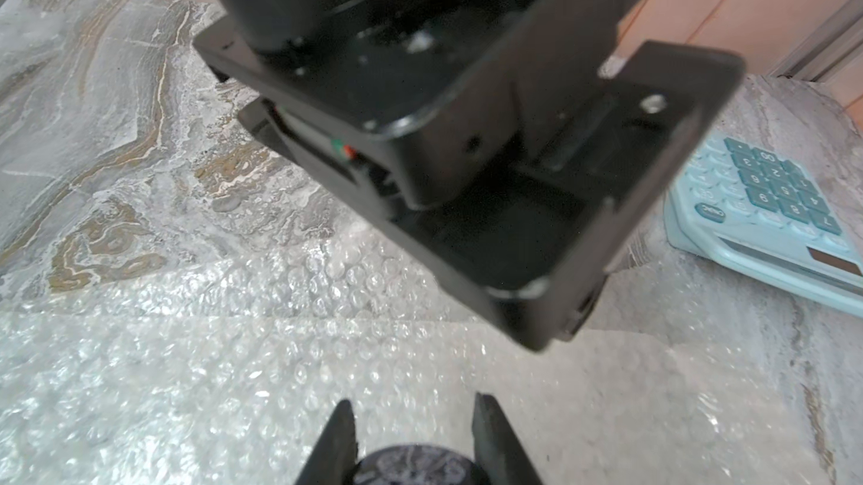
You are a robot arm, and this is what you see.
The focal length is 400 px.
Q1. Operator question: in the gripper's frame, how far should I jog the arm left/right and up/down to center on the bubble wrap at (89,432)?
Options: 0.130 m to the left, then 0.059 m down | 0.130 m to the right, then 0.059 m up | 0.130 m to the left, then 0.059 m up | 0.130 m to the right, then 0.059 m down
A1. 0.130 m to the left, then 0.059 m down

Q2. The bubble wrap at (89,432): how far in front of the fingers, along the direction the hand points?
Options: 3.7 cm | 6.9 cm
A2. 3.7 cm

